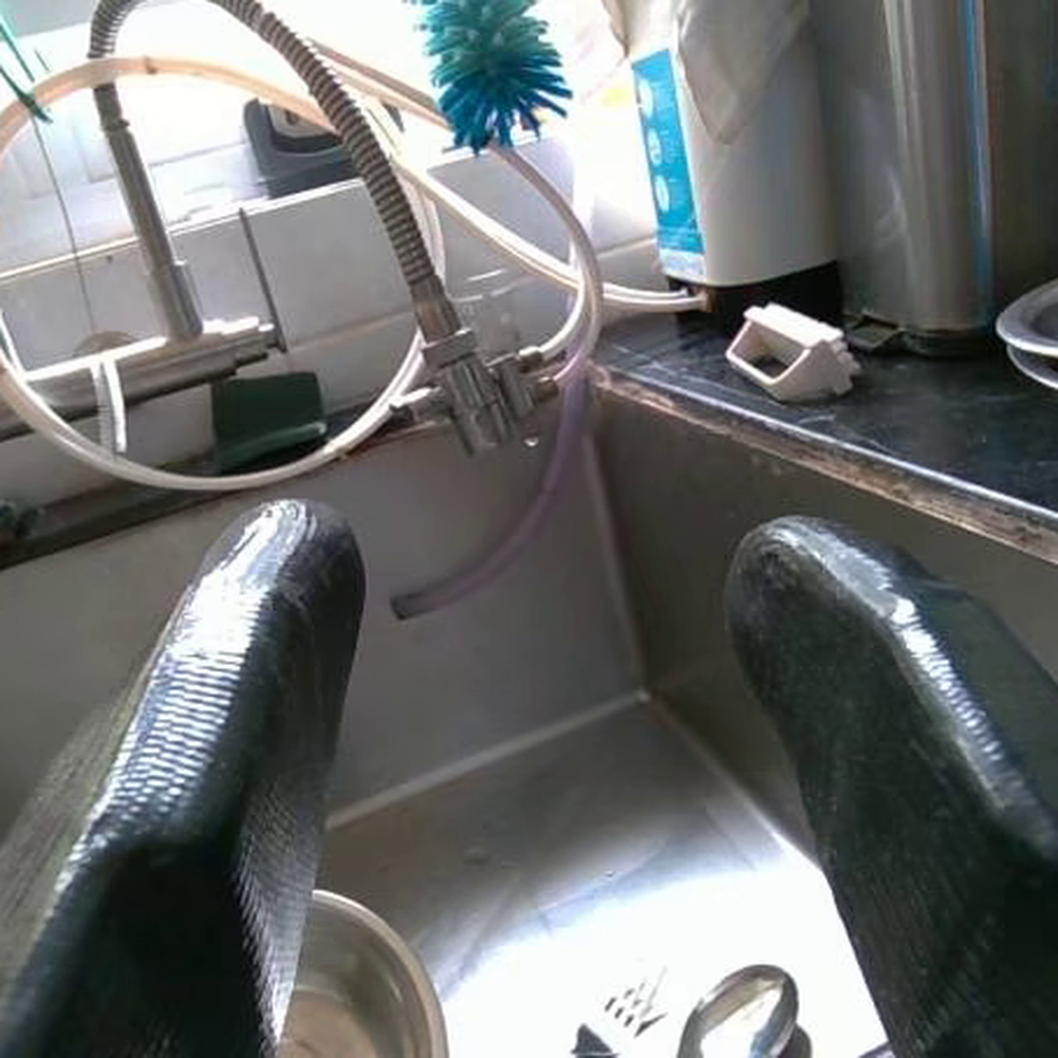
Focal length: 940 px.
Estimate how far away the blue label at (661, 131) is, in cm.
48.6
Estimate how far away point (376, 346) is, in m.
0.565
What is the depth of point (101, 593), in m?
0.501
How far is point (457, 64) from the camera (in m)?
0.392
